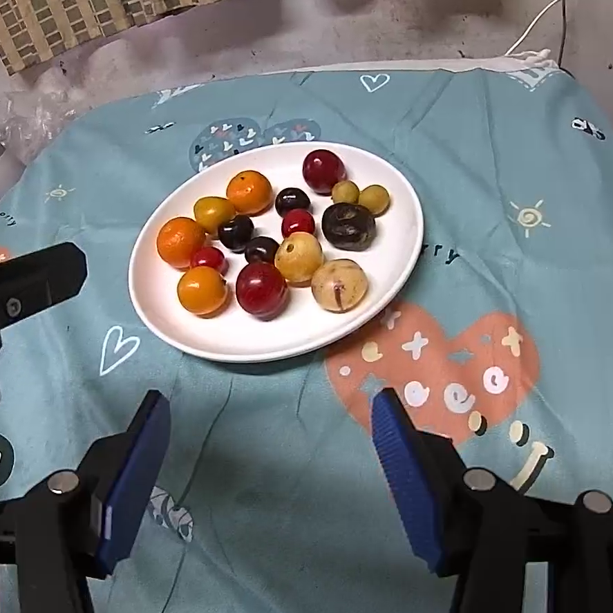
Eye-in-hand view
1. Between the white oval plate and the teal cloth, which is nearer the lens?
the teal cloth
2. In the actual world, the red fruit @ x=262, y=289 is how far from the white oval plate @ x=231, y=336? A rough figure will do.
around 2 inches
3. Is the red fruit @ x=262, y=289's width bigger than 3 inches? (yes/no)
no
